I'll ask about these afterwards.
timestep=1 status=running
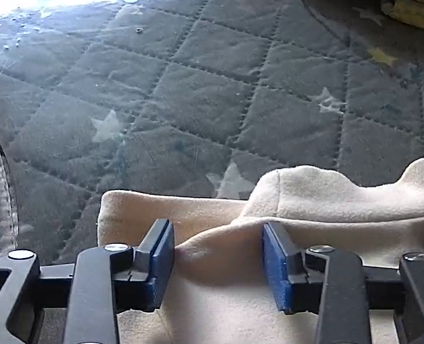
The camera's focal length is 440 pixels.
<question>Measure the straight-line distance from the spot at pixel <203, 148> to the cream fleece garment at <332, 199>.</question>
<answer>About 0.073 meters</answer>
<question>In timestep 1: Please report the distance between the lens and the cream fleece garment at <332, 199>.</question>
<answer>About 0.178 meters</answer>
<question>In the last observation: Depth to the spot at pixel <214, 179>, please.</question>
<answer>About 0.209 meters</answer>
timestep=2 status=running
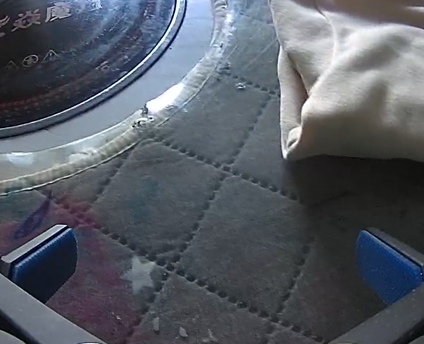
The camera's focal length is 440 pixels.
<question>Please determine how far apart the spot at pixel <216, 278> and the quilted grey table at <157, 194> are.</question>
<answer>About 0.051 meters</answer>
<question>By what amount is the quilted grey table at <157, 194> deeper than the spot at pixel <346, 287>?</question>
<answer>About 0.032 meters</answer>
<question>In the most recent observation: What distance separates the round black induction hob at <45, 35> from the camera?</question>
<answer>About 0.291 meters</answer>
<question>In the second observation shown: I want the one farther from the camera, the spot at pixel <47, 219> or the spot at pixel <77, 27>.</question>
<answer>The spot at pixel <77, 27></answer>
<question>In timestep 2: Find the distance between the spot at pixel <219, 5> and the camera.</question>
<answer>About 0.295 meters</answer>
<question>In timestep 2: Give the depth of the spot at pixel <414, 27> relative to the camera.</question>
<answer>About 0.243 meters</answer>
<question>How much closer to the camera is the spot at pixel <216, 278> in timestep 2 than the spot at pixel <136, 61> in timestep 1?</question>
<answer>0.078 meters</answer>
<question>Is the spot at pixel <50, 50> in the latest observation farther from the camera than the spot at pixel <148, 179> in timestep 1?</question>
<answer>Yes</answer>
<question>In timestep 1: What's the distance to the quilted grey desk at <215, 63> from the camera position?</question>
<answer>About 0.266 meters</answer>
